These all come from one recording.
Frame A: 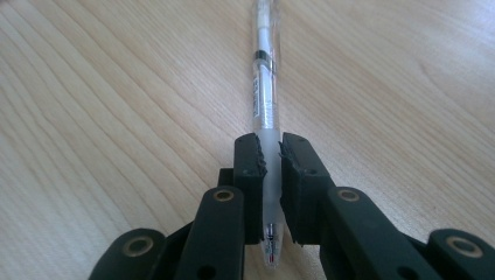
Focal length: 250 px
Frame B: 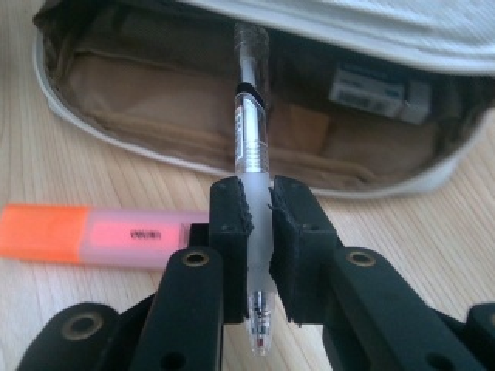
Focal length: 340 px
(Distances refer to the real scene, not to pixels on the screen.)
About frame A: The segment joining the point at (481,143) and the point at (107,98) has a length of 185 mm.
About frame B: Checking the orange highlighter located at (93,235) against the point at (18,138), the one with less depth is the orange highlighter located at (93,235).
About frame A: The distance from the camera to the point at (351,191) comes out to 70 mm.
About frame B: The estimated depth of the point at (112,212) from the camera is 141 mm.
